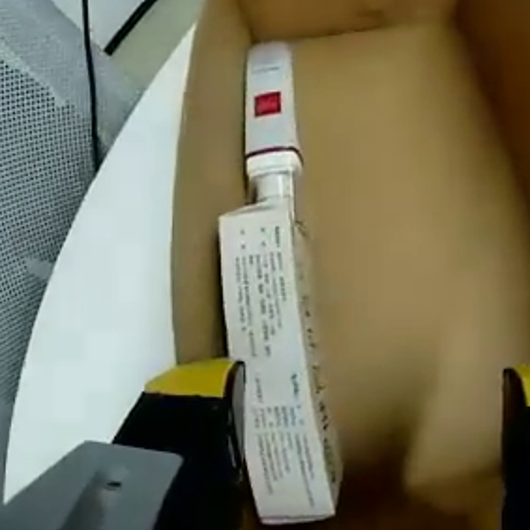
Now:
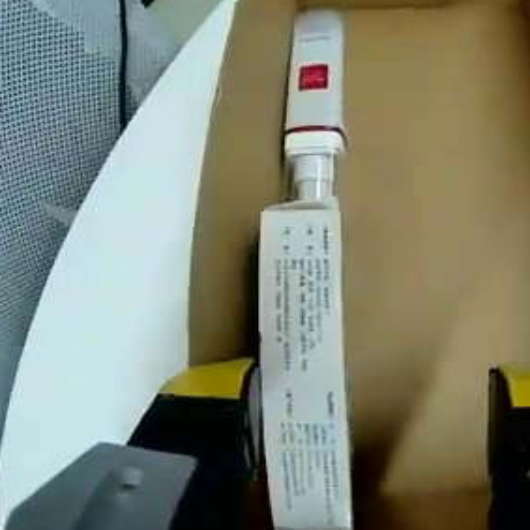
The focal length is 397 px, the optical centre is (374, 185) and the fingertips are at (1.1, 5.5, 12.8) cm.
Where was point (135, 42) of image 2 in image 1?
[102, 89]
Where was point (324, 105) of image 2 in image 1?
[280, 128]
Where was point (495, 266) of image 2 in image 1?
[459, 271]
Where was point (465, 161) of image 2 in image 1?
[417, 170]
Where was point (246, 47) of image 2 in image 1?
[204, 83]
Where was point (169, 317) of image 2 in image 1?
[154, 340]
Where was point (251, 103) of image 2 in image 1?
[213, 133]
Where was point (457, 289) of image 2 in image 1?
[424, 289]
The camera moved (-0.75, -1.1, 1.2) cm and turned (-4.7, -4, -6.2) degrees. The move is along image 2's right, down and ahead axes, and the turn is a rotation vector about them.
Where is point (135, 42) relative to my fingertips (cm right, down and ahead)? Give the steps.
In image 1: (102, 89)
Lens distortion: too large to triangulate
Estimated depth ≈ 23.0 cm
Right of the camera ≈ -16.9 cm
Down from the camera ≈ -10.1 cm
From the fingertips = (right, down, depth) - fingertips = (-16.9, -10.1, 23.0) - (1.1, 5.5, 12.8) = (-18.0, -15.6, 10.2) cm
If I closed now, would that point be between the fingertips? no
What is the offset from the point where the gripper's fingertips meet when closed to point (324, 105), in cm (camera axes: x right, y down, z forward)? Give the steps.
In image 1: (280, 128)
Lens distortion: too large to triangulate
Estimated depth ≈ 18.6 cm
Right of the camera = (x - centre x) × depth / focal length = (324 - 374) × 18.6 / 397 = -2.3 cm
Down from the camera = (y - centre y) × depth / focal length = (105 - 185) × 18.6 / 397 = -3.7 cm
From the fingertips = (right, down, depth) - fingertips = (-2.3, -3.7, 18.6) - (1.1, 5.5, 12.8) = (-3.4, -9.2, 5.8) cm
If I closed now, would that point be between the fingertips? no
